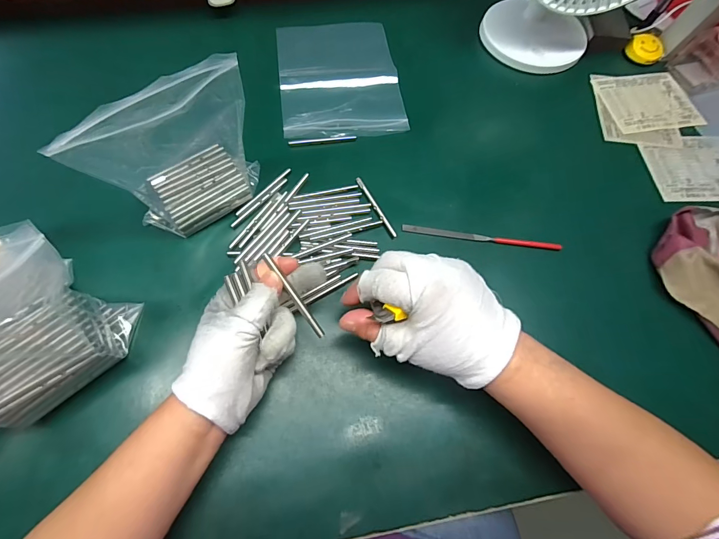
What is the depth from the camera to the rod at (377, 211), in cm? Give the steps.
Edges: (356, 177), (395, 237)
Physical size parallel to the image plane: about 7.6 cm
Size in pixels = sqrt((395 - 356)^2 + (237 - 177)^2) = 72 px
Focal length: about 370 px
Distance from the camera = focal length * physical size / size in pixels = 370 * 7.6 / 72 = 39.1 cm
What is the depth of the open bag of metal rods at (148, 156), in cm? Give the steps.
Edges: (39, 153), (237, 59)
Physical size parallel to the image plane: about 19.2 cm
Size in pixels = sqrt((237 - 39)^2 + (153 - 59)^2) = 219 px
Distance from the camera = focal length * physical size / size in pixels = 370 * 19.2 / 219 = 32.4 cm
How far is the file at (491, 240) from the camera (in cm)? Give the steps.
Edges: (402, 228), (561, 249)
Physical size parallel to the image plane: about 16.5 cm
Size in pixels = sqrt((561 - 402)^2 + (249 - 228)^2) = 160 px
Distance from the camera = focal length * physical size / size in pixels = 370 * 16.5 / 160 = 38.2 cm
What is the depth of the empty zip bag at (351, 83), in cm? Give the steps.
Edges: (279, 84), (399, 85)
Physical size parallel to the image plane: about 15.4 cm
Size in pixels = sqrt((399 - 279)^2 + (85 - 84)^2) = 120 px
Distance from the camera = focal length * physical size / size in pixels = 370 * 15.4 / 120 = 47.5 cm
